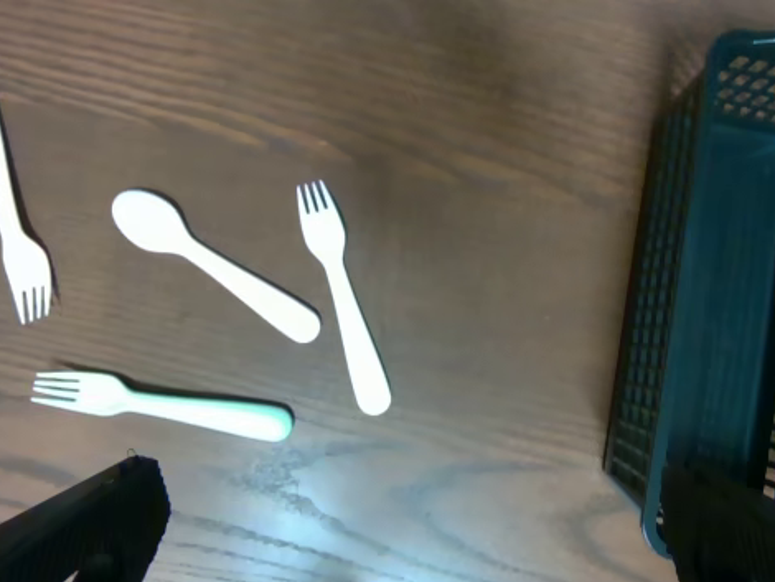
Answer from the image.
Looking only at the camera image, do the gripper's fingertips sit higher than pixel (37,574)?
Yes.
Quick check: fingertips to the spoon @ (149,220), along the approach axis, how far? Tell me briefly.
The spoon: 26.7 cm.
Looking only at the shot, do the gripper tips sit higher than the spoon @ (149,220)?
No.
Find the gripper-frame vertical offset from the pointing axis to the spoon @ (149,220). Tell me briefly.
Go 3.7 cm down.
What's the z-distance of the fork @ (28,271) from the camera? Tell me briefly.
It's about 34.5 cm away.
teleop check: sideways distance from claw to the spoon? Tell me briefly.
It's 17.1 cm to the left.
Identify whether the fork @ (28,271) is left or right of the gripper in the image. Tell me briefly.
left
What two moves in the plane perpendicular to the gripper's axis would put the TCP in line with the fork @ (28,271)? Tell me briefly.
Go 24.6 cm to the left and 6.4 cm down.
